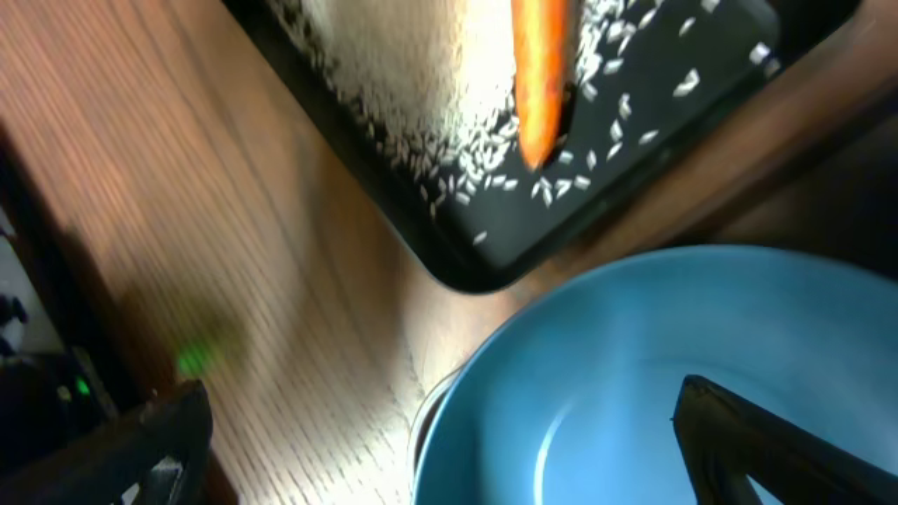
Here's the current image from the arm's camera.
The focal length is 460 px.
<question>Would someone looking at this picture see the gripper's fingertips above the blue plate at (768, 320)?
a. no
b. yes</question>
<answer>a</answer>
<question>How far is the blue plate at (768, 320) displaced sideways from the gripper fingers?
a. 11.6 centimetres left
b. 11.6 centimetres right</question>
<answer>b</answer>
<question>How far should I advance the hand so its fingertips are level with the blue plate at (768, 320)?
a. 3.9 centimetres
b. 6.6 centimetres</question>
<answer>b</answer>
